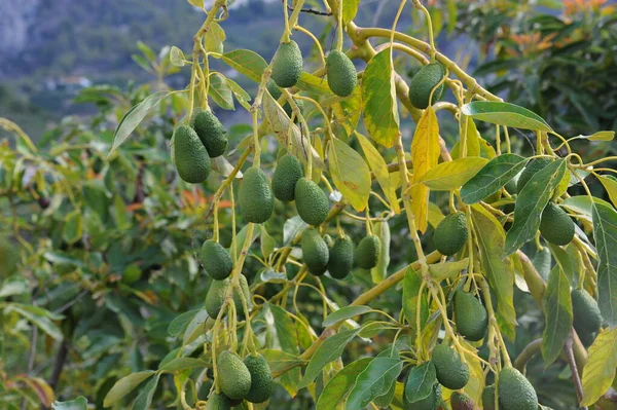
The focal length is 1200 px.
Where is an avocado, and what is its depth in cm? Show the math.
Position in the image: (190, 155)
Edges: (180, 125), (198, 182)
Span in pixels = sqrt((198 - 180)^2 + (182 - 125)^2) = 60 px
Actual span: about 9.0 cm
Depth = focal length * actual span / span in pixels = 1200 * 9.0 / 60 = 180.0 cm
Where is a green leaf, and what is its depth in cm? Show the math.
Position in the image: (496, 266)
Edges: (481, 207), (513, 339)
Span in pixels = sqrt((513 - 481)^2 + (339 - 207)^2) = 136 px
Actual span: about 21.8 cm
Depth = focal length * actual span / span in pixels = 1200 * 21.8 / 136 = 192.4 cm
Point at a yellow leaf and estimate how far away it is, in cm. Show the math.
Position in the image: (424, 163)
Edges: (419, 229), (429, 107)
Span in pixels = sqrt((429 - 419)^2 + (229 - 107)^2) = 122 px
Actual span: about 19.6 cm
Depth = focal length * actual span / span in pixels = 1200 * 19.6 / 122 = 192.8 cm
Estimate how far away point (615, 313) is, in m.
1.77
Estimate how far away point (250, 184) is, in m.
1.82
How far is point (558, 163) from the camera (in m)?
1.75
